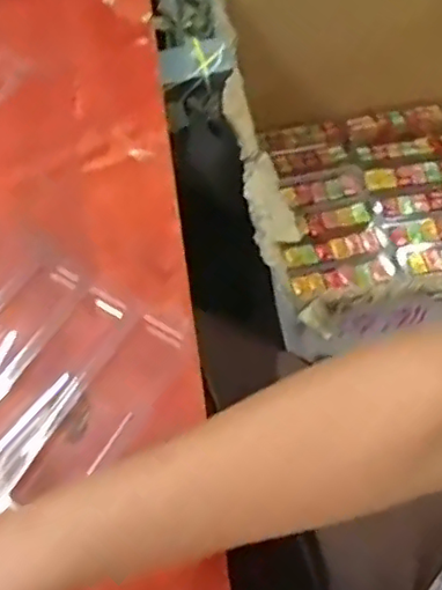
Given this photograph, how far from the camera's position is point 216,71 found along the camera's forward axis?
56.1 cm

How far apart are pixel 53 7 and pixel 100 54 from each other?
7.2 centimetres

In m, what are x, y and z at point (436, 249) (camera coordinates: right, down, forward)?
(0.230, -0.049, 0.735)

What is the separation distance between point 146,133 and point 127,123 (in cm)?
1.8

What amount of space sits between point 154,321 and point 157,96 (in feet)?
0.620

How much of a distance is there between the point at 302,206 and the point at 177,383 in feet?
1.344

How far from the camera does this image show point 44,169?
467 millimetres

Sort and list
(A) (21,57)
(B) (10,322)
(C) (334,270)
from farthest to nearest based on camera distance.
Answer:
(C) (334,270), (A) (21,57), (B) (10,322)

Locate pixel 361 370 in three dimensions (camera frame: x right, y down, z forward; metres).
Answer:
(0.060, 0.032, 0.297)

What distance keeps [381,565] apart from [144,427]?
18.6 cm

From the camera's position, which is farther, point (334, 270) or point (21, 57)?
point (334, 270)

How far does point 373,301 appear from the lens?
0.461m

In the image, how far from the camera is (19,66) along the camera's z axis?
0.516m

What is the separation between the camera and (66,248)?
431 millimetres

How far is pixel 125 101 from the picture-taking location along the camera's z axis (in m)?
0.493

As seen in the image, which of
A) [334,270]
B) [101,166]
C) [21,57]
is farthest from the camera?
[334,270]

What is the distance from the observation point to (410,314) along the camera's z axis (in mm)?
502

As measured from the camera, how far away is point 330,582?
0.442 meters

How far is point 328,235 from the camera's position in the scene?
29.45 inches

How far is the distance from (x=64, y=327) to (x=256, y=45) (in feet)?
1.421

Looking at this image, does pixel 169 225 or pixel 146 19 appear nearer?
pixel 169 225

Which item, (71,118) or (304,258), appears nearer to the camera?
(71,118)

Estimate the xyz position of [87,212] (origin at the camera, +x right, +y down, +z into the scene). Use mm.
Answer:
(-89, -55, 447)
